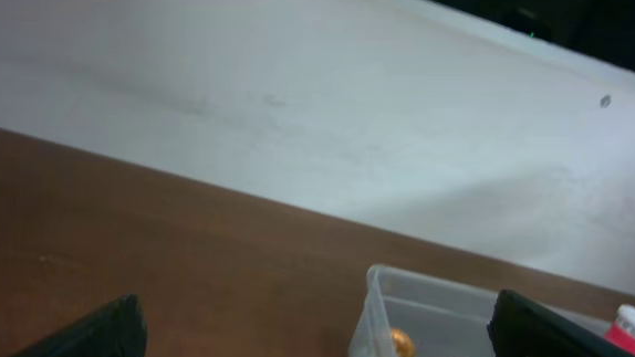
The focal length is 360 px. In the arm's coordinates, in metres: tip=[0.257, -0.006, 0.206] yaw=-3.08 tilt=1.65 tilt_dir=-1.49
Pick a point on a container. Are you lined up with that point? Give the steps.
Container: pixel (378, 300)
Spot straight below the gripper: below the picture
Error right in the picture ≈ 0.092 m
Error up in the picture ≈ 0.179 m
Picture right, in the arm's axes = (cos(yaw), sin(yaw)) = (cos(-3.08), sin(-3.08)) = (-0.998, -0.062)
Picture up, in the arm's axes = (-sin(yaw), cos(yaw)) = (0.062, -0.998)
Move = error right * picture right + error up * picture up = 0.092 * (-0.998, -0.062) + 0.179 * (0.062, -0.998) = (-0.081, -0.184) m
Goal = tip + move = (0.257, -0.006) + (-0.081, -0.184) = (0.176, -0.190) m
Distance to move = sqrt((-0.081)^2 + (-0.184)^2) = 0.201 m
Lined up (within 0.02 m)? 0.201 >= 0.02, so no
